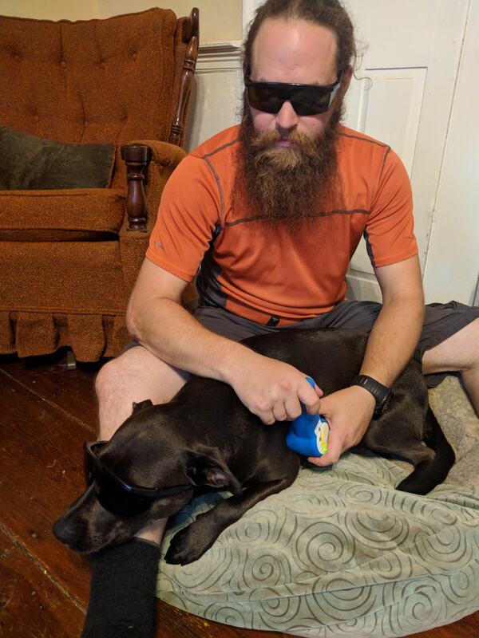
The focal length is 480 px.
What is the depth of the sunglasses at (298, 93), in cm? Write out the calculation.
Opposite edges: (245, 93), (335, 94)
True span ~ 15.7 cm
Span in pixels = sqrt((335 - 245)**2 + (94 - 93)**2) = 90 px
Distance from the camera = focal length * true span / span in pixels = 480 * 15.7 / 90 = 83.7 cm
